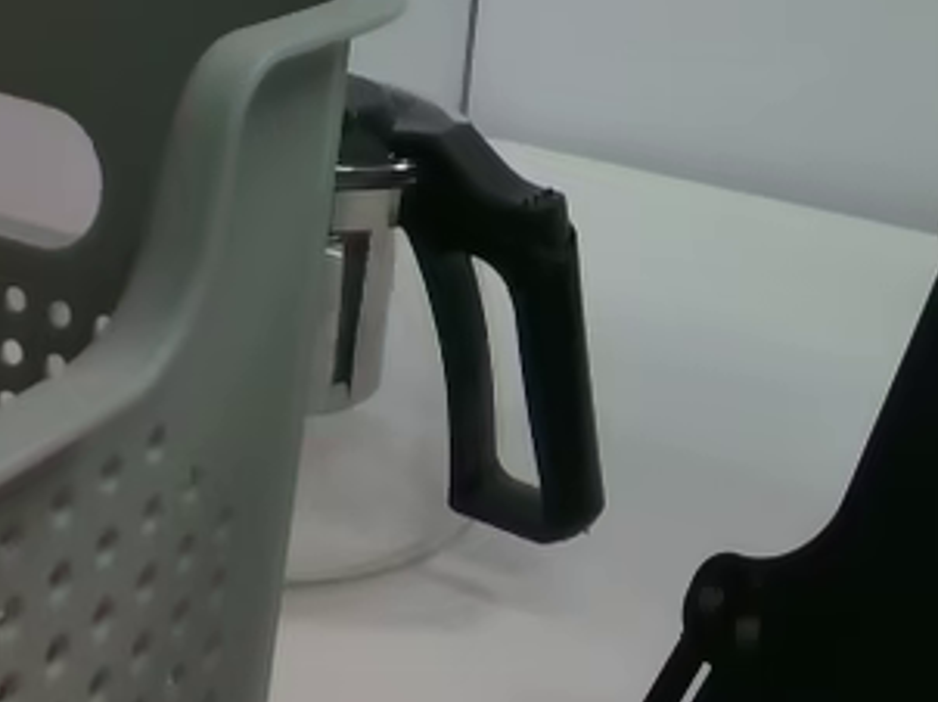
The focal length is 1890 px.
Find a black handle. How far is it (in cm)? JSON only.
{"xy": [473, 212], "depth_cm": 47.5}
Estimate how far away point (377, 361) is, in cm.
53.2
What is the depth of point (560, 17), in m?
0.898
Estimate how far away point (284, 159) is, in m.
0.265
